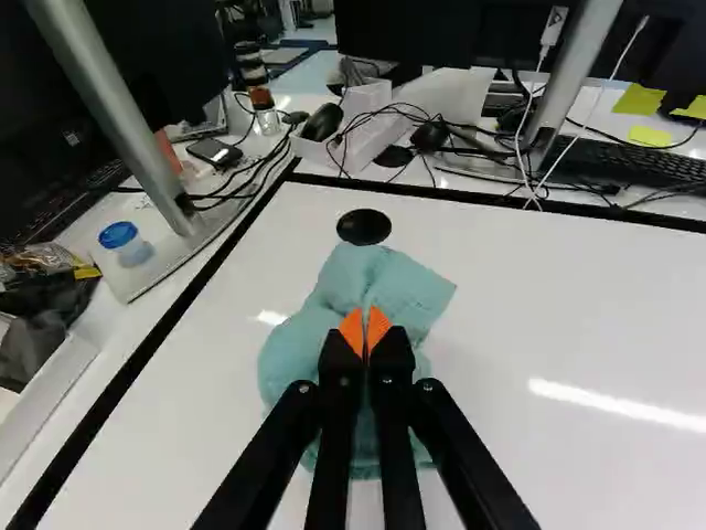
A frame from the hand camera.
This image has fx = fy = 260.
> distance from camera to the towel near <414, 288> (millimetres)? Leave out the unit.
209
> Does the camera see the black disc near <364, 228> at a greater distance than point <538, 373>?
Yes
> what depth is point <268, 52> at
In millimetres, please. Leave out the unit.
4150
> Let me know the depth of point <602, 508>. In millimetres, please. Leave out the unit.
202
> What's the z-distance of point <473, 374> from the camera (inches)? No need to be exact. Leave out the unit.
11
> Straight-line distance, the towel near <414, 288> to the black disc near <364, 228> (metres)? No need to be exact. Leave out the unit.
0.23
